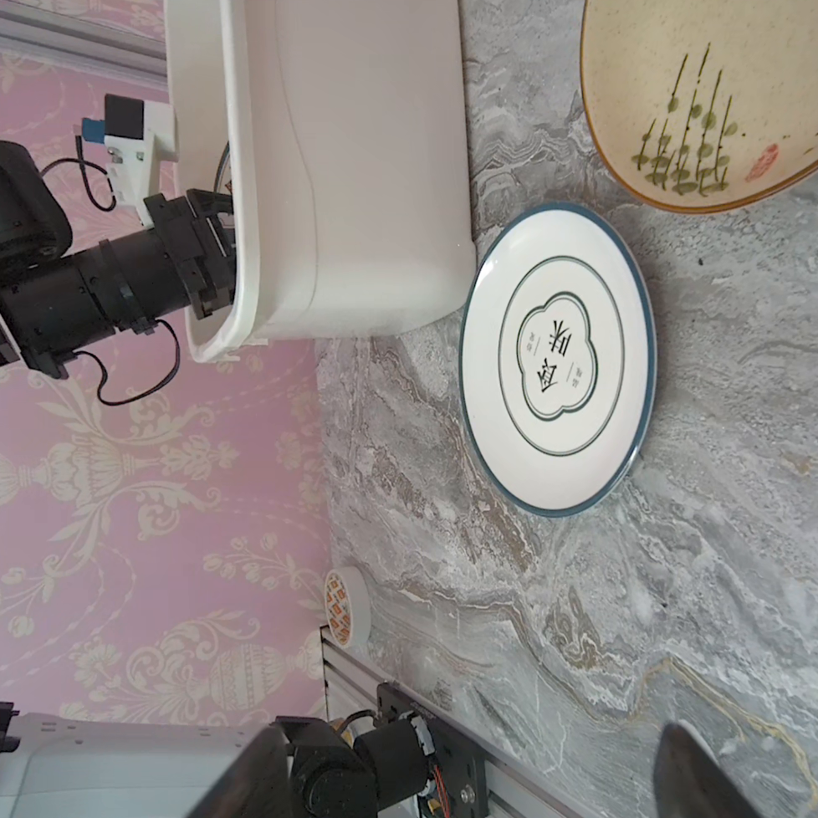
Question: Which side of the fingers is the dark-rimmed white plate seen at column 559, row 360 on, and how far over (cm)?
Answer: From here, 6cm right.

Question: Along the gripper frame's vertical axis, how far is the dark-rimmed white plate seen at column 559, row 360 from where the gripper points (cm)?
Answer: Go 3cm down.

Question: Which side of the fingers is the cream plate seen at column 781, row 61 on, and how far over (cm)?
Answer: From here, 13cm right.

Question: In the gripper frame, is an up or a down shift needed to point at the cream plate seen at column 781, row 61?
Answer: Move the gripper up.

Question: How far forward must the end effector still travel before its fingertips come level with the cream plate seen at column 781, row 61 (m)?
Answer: 0.22m forward.

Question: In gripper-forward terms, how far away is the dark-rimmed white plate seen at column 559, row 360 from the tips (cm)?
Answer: Around 28cm to go.

